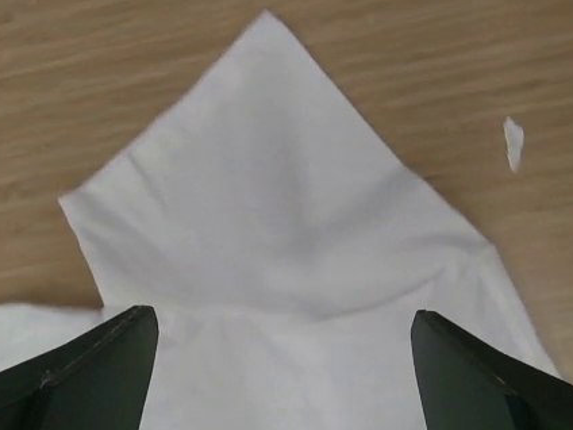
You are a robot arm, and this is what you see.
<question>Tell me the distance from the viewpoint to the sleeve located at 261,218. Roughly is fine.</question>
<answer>About 32 cm.</answer>
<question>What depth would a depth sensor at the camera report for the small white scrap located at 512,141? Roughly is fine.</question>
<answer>About 30 cm.</answer>
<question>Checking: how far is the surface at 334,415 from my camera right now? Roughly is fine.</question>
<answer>About 31 cm.</answer>
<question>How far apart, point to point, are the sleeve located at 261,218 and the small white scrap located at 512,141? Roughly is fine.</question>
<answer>About 15 cm.</answer>
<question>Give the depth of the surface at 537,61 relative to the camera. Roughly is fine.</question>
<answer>About 30 cm.</answer>
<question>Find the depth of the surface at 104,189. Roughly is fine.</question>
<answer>About 33 cm.</answer>
